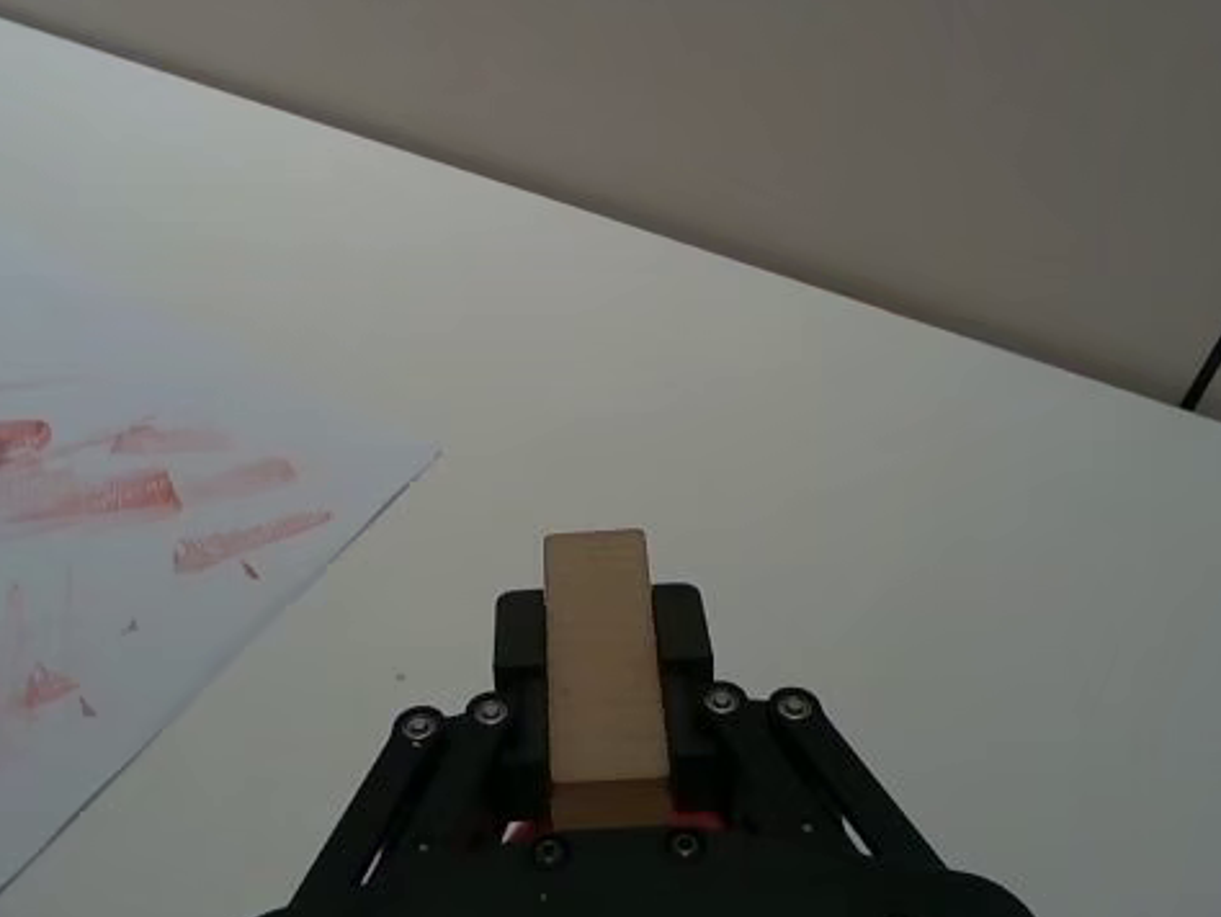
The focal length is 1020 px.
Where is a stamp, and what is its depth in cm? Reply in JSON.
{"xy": [596, 671], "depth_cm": 15.0}
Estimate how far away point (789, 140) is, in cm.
39.1
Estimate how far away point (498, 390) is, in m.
0.330
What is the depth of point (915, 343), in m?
0.372
